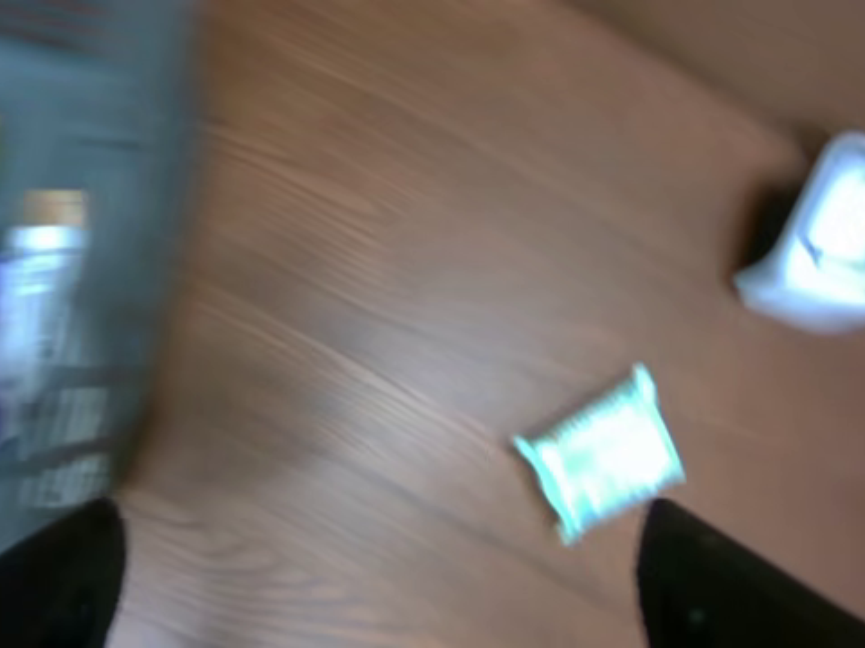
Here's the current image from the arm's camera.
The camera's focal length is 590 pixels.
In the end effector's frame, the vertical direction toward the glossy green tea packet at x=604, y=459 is down.
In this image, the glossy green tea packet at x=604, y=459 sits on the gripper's right.
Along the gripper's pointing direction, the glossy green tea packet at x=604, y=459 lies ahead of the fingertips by 11.8 in.
